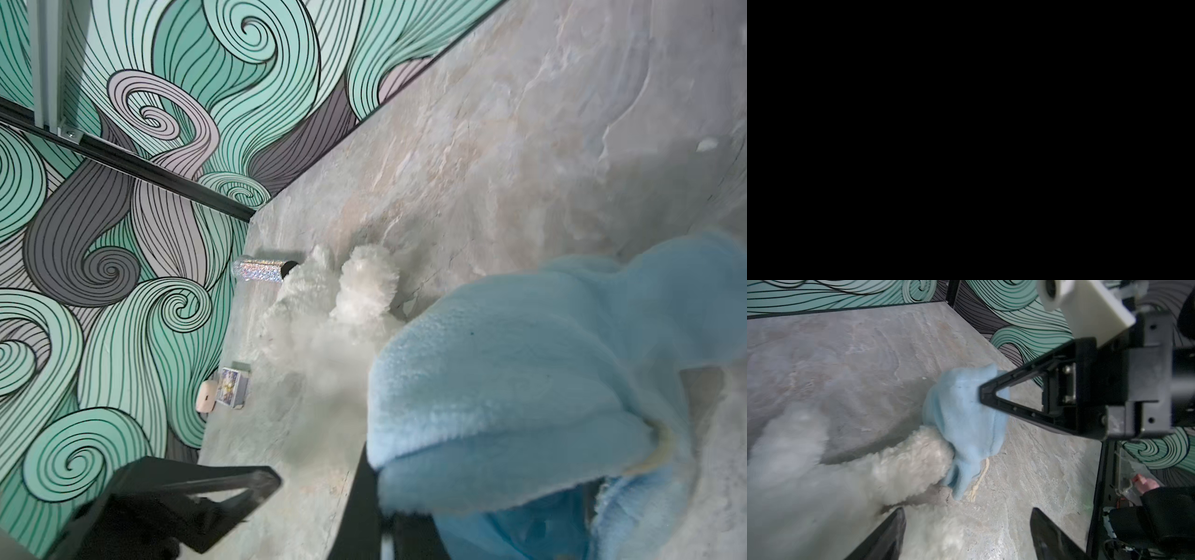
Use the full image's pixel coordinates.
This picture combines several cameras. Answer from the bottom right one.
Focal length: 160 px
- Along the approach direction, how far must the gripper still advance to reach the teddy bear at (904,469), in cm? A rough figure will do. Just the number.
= 7
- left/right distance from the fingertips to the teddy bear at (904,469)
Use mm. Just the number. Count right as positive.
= -68
